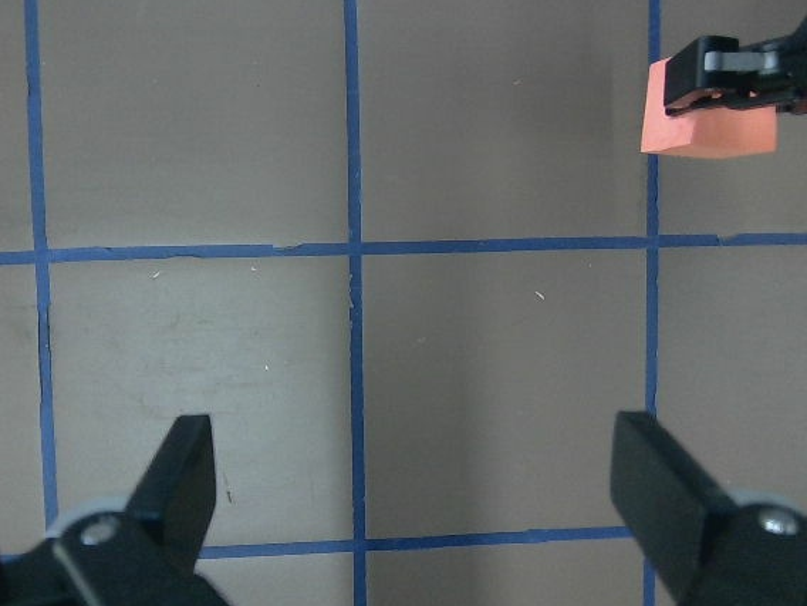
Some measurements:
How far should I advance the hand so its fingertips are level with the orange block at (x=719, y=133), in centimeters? 26.3 cm
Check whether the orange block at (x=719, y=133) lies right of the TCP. Yep
